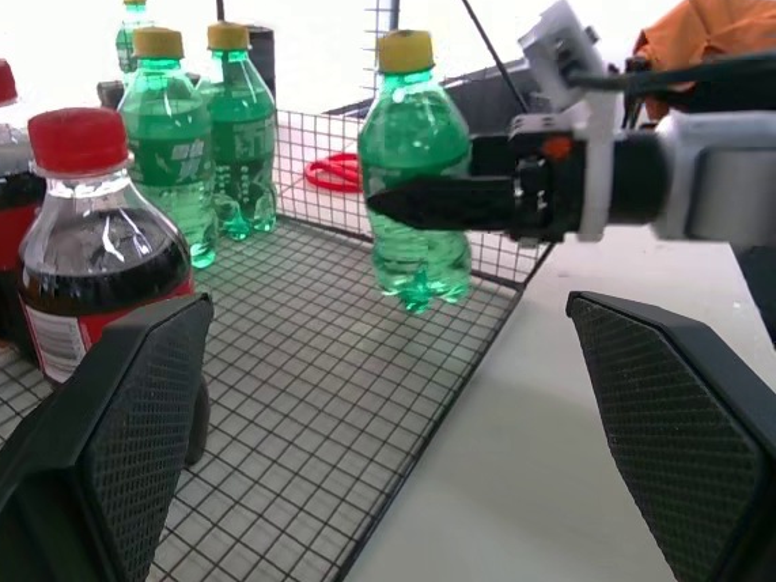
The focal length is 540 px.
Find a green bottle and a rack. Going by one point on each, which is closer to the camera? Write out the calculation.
Green bottle: pixel (237, 93), depth ≈ 38.3 cm
Rack: pixel (336, 385), depth ≈ 29.3 cm
Comparison: 29.3 < 38.3
Closer: rack
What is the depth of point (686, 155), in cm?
23.3
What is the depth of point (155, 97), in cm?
32.7
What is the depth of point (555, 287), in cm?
39.1
